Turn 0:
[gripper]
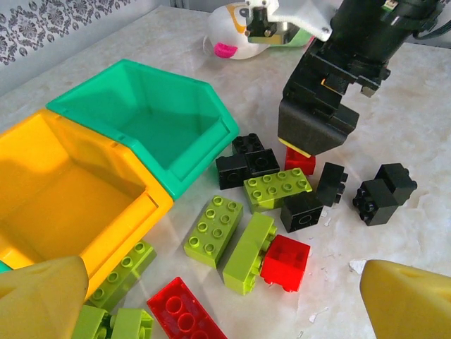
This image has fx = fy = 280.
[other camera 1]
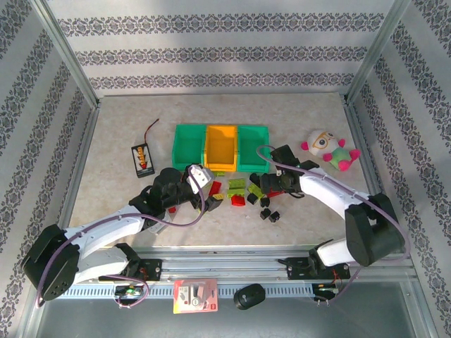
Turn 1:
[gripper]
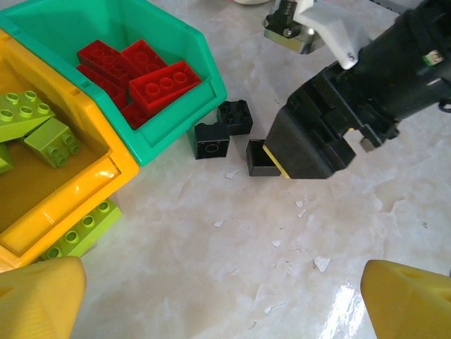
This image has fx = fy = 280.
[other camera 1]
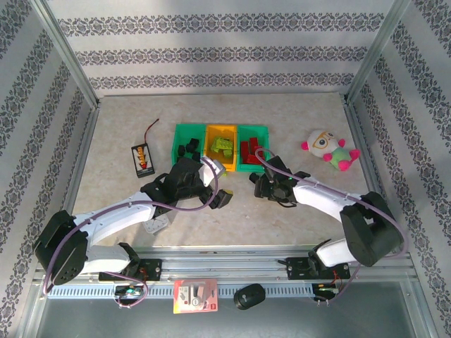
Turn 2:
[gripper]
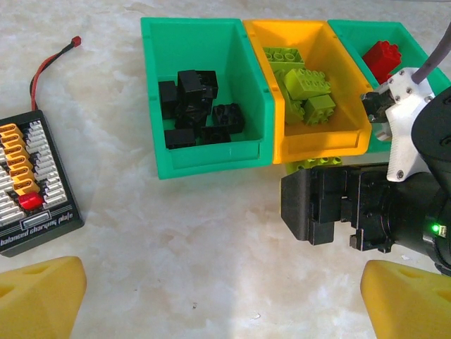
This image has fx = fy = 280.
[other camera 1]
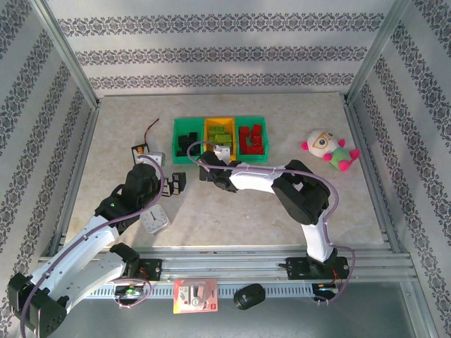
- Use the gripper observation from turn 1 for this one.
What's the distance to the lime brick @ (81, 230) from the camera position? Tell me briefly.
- Roughly 8.5 inches.
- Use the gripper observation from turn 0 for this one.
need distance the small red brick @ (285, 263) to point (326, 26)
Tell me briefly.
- 7.4 inches
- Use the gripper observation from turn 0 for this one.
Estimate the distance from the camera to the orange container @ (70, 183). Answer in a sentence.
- The depth is 13.0 inches.
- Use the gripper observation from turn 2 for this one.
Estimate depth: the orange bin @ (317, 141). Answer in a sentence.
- It's 11.7 inches away.
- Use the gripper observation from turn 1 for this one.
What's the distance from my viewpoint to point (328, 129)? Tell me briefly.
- Maybe 7.3 inches.
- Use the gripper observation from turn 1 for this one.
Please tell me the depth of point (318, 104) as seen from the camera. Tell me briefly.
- 7.2 inches from the camera.
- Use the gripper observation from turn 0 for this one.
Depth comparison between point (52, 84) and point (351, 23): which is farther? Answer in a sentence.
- Point (52, 84) is farther.
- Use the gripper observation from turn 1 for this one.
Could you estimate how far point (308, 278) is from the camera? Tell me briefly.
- 9.3 inches, roughly.
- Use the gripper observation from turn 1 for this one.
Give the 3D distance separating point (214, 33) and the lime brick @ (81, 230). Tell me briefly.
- Roughly 12.3 inches in a straight line.
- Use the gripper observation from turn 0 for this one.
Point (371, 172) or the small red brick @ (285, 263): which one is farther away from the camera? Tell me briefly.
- Point (371, 172).
